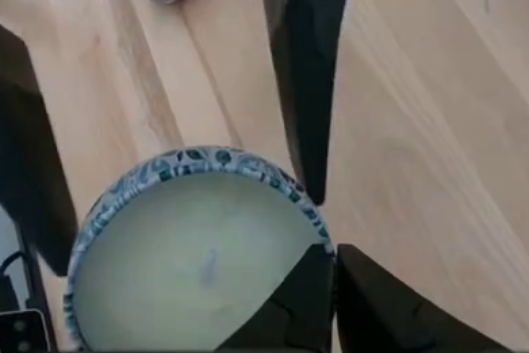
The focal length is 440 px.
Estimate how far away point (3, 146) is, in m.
0.10
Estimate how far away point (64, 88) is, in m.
0.44
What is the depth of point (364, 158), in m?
0.31
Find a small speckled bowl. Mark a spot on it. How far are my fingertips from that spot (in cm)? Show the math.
Where the fingertips would meet: at (328, 259), depth ~ 10.9 cm
Small speckled bowl: at (204, 190), depth ~ 10.2 cm
Forward = object depth - fingertip depth = 10.2 - 10.9 = -0.7 cm
Right of the fingertips ~ -2.9 cm
Down from the fingertips ~ -1.7 cm
Distance = sqrt(forward**2 + right**2 + down**2) = sqrt((-0.7)**2 + (-2.9)**2 + (-1.7)**2) = 3.4 cm
